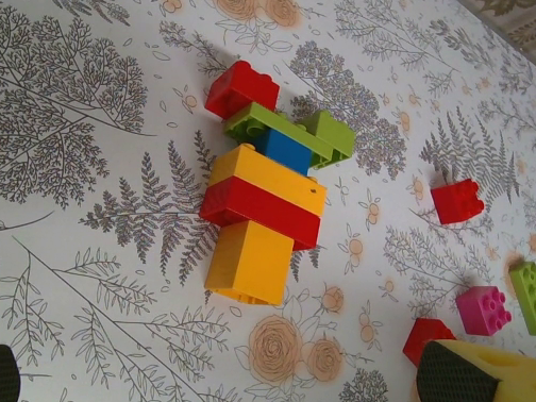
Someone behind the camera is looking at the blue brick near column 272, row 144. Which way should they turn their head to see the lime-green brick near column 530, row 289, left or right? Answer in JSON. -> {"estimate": "right"}
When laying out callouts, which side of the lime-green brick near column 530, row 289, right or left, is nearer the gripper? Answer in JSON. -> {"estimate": "left"}
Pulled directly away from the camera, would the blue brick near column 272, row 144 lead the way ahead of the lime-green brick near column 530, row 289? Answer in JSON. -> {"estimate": "no"}
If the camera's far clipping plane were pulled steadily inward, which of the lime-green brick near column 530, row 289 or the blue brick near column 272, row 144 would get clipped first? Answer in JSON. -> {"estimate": "the lime-green brick"}
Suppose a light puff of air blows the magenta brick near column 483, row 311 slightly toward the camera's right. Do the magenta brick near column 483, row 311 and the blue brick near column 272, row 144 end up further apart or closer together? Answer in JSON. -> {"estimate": "further apart"}
